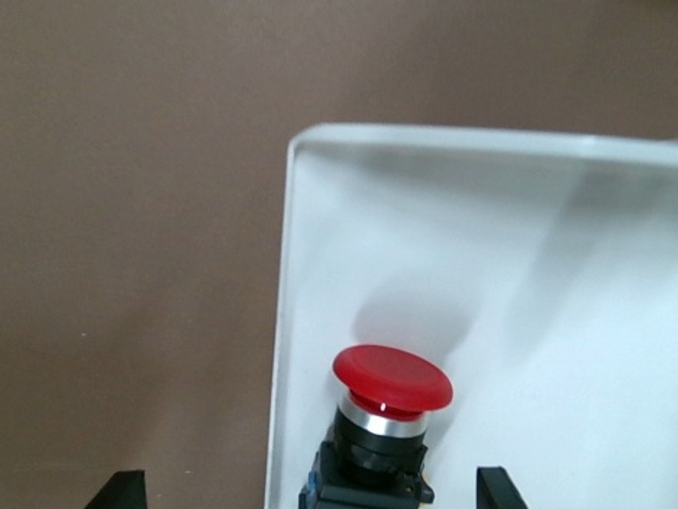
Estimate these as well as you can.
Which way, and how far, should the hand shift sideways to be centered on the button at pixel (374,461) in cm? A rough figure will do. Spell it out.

Right by two centimetres

